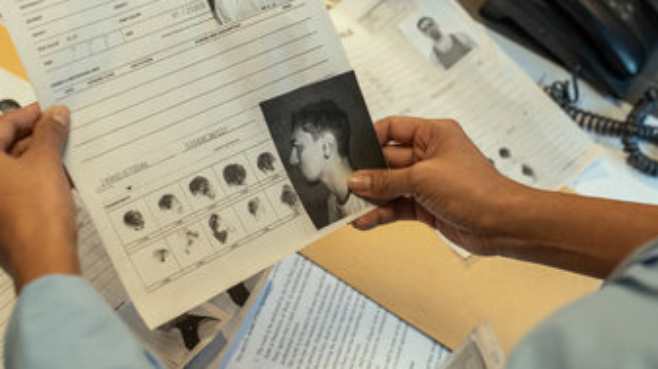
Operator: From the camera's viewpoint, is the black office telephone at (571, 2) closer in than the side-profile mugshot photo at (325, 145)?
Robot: nope
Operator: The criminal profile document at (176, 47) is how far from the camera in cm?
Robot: 53.4 cm
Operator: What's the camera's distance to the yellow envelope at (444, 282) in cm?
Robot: 65.0 cm
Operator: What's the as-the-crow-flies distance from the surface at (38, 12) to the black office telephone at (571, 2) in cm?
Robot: 45.0 cm
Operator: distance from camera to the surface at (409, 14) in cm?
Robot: 74.6 cm
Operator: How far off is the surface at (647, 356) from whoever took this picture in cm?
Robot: 33.3 cm
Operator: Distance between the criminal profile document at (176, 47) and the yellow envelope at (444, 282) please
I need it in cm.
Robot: 28.5 cm
